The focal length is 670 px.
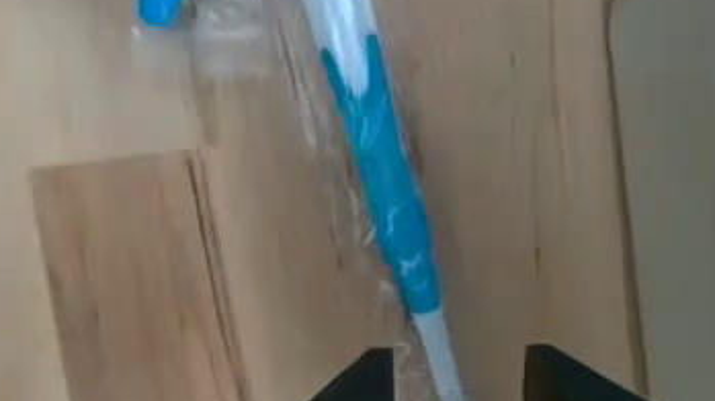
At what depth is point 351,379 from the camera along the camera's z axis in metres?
0.087

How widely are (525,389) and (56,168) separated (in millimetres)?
112

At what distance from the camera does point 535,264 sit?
14.8 centimetres

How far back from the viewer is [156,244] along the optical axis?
0.151 m

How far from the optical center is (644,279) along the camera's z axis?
145 mm

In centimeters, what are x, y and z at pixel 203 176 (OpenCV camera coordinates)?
(-3.3, -0.5, 15.1)

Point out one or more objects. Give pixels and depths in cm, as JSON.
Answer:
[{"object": "wrapped blue-and-white plastic toothbrush", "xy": [392, 213], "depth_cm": 14.1}, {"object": "wooden tabletop", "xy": [107, 297], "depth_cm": 15.2}]

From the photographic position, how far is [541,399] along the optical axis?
0.089 m

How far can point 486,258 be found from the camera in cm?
14.8

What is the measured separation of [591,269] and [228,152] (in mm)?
86

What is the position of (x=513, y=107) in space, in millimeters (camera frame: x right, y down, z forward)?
(35, -20, 147)

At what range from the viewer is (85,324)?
15.2 cm

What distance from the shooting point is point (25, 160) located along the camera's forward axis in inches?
5.97

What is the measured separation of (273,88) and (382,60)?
0.082 ft

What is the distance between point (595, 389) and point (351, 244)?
76mm
